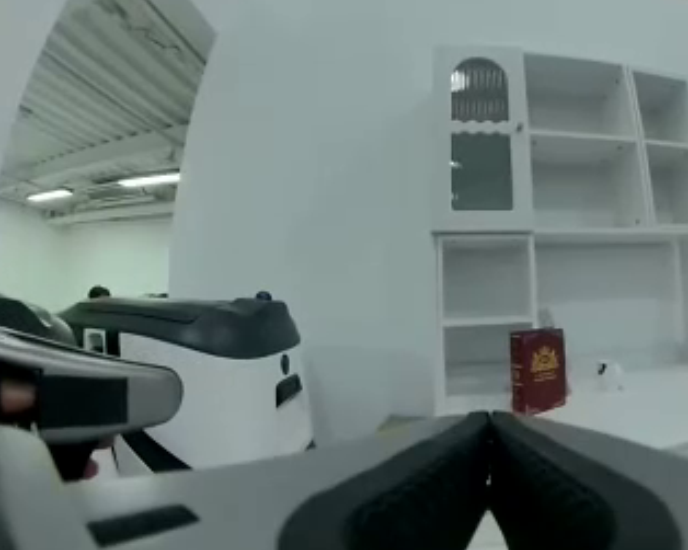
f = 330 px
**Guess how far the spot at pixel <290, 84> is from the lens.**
1.43 meters, roughly.

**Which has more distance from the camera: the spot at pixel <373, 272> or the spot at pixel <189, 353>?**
The spot at pixel <373, 272>, it's more distant.

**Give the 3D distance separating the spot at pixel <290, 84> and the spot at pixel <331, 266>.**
0.84 meters or so.

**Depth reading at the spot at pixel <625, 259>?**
Its depth is about 0.93 meters.

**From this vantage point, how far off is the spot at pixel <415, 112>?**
Maybe 1.24 meters.

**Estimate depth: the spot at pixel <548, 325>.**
0.98 meters or so.

